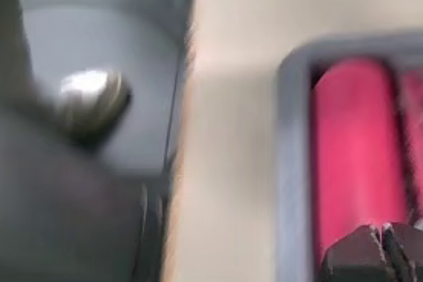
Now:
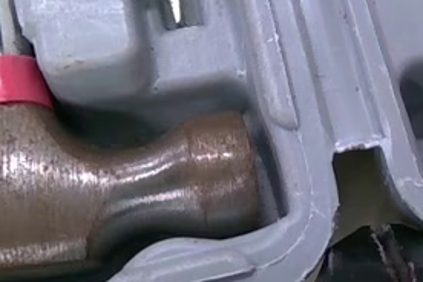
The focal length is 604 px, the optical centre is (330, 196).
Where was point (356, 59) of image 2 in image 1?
out of view
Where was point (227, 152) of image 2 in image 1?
out of view
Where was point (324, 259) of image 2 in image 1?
on the gripper
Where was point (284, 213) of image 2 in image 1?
out of view
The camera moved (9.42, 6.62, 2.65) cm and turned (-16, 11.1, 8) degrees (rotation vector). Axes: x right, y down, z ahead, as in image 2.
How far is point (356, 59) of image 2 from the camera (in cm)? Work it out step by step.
Match in image 1: out of view, so can't triangulate
Depth ≈ 9.8 cm
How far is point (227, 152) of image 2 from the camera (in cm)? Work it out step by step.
Match in image 1: out of view, so can't triangulate
Depth ≈ 9.4 cm
